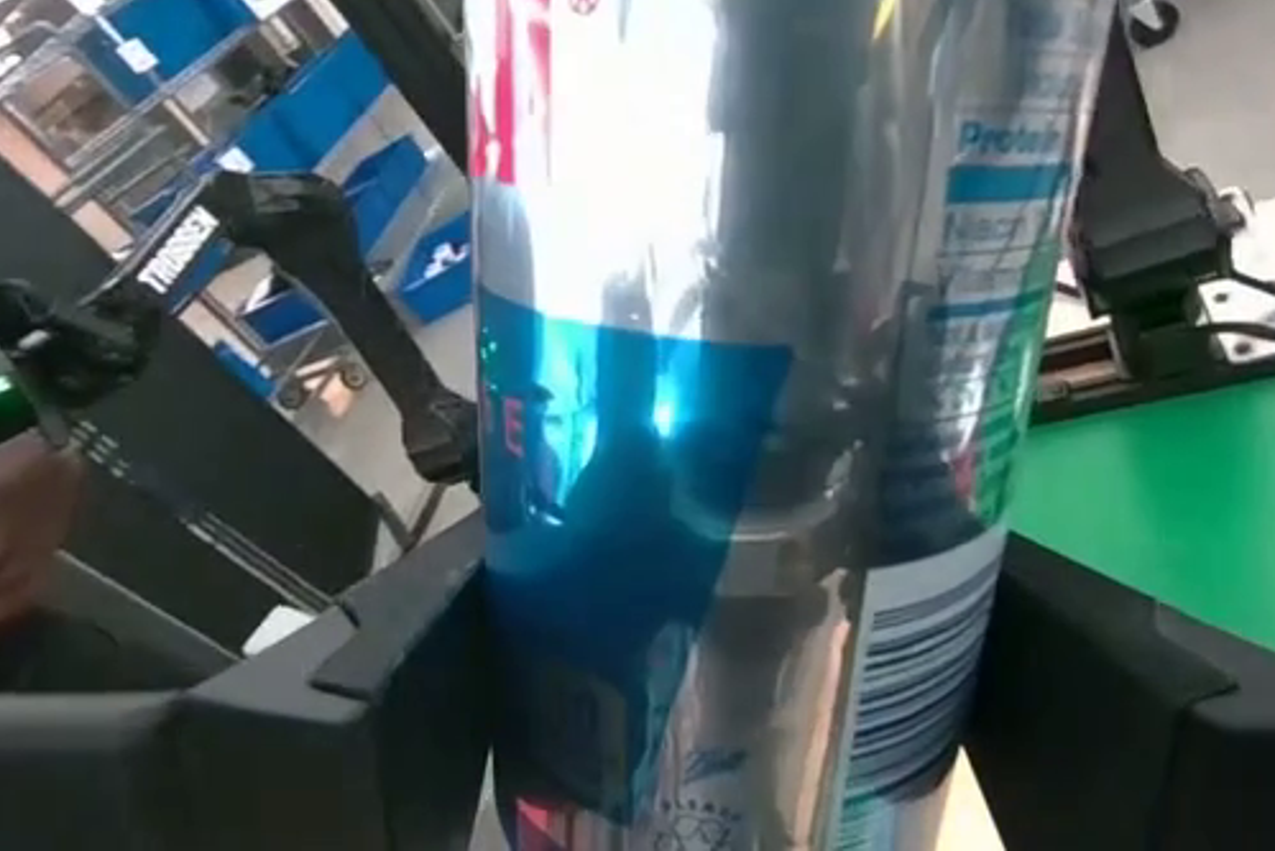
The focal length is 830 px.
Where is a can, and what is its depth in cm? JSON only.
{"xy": [778, 106], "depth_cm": 5.6}
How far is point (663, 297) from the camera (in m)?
0.06
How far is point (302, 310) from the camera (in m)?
3.78
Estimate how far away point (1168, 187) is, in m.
0.51
